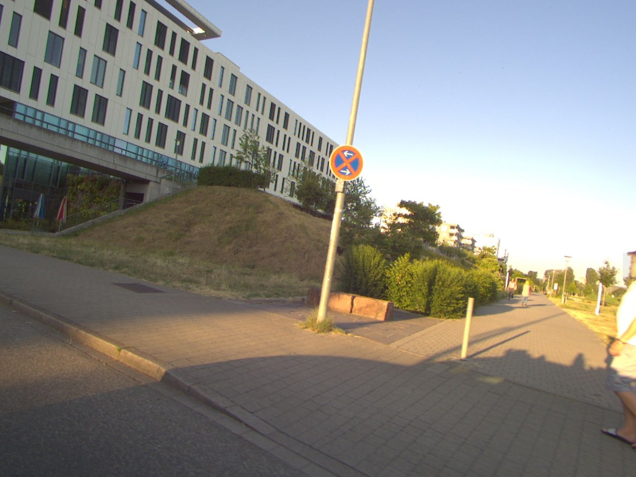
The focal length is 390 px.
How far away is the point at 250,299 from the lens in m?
8.96

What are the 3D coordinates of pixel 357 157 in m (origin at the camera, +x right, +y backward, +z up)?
(0.68, -6.79, 1.35)

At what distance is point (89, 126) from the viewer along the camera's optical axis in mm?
39347

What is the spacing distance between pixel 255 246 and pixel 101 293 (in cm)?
1409

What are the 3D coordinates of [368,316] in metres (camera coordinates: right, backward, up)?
(1.17, -8.96, -1.72)

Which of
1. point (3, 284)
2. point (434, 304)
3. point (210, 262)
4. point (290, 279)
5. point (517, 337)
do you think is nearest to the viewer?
point (3, 284)

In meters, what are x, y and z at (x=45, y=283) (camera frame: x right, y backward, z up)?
(-5.27, -7.69, -0.83)

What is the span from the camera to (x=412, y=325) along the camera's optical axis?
8382 mm

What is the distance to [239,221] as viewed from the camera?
2461 cm

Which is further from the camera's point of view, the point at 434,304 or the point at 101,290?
the point at 434,304

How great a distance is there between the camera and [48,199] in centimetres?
3677

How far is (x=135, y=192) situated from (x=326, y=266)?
22.3 m

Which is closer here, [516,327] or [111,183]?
[516,327]

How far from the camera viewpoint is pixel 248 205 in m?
27.3

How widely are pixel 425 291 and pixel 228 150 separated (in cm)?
4988

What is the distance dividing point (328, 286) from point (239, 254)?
6435mm

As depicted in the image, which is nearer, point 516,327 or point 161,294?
point 161,294

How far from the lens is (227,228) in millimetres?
23608

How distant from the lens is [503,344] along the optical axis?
7.59 meters

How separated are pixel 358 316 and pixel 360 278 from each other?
2868mm

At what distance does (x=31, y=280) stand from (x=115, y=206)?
28980mm

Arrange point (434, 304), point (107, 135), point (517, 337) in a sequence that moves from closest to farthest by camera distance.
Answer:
1. point (517, 337)
2. point (434, 304)
3. point (107, 135)

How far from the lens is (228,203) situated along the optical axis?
27.8 meters
